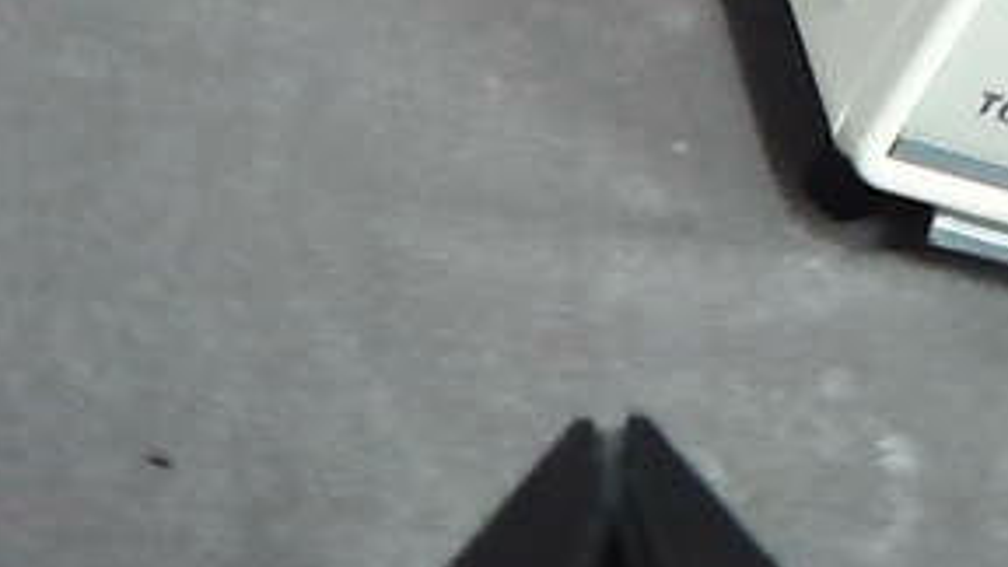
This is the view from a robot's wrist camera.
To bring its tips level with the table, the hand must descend 0.122 m.
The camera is 0.207 m above the table.
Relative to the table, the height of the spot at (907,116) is 0.046 m.
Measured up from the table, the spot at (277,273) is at 0.000 m.
